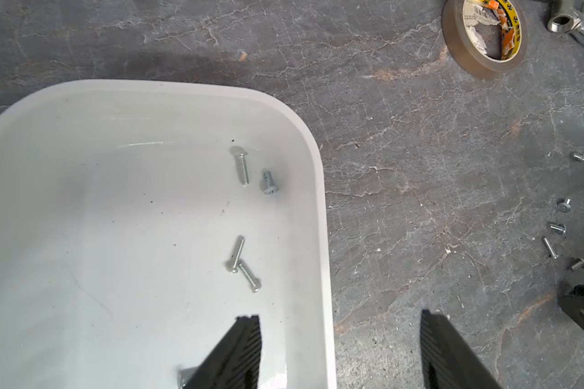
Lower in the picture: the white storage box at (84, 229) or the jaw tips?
the jaw tips
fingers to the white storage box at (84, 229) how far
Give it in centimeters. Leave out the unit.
18.5
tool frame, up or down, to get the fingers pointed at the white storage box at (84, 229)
down
